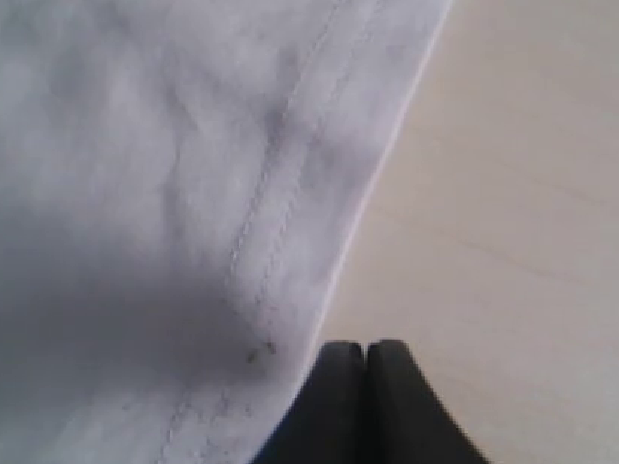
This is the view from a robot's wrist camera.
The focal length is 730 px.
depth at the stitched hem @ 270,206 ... 0.141m.
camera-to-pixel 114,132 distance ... 0.138m.
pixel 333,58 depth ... 0.140m.
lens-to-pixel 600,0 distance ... 0.144m.
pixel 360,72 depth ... 0.141m.
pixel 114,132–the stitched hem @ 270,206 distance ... 0.032m.
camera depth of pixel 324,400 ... 0.096m.
